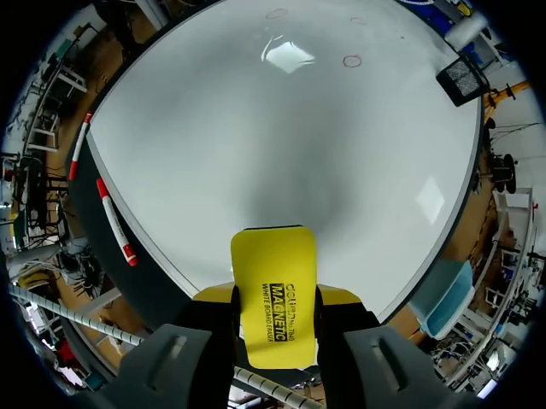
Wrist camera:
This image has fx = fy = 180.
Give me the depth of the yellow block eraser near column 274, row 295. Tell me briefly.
Close to 8.8 centimetres.

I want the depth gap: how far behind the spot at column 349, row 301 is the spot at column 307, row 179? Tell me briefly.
The spot at column 307, row 179 is 9.8 centimetres farther back.

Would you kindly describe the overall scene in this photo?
A gripper at the bottom of a fisheye view holds a yellow object in front of a large white board-like surface. Two white and red markers rest along the dark edge on the left. A cluttered workspace with equipment, cables and a light blue bin surrounds the board.

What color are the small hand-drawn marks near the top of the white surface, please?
Red

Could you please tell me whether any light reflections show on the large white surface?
Yes, a few bright glare spots.

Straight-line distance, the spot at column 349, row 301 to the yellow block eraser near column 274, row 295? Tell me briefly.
Close to 4.0 centimetres.

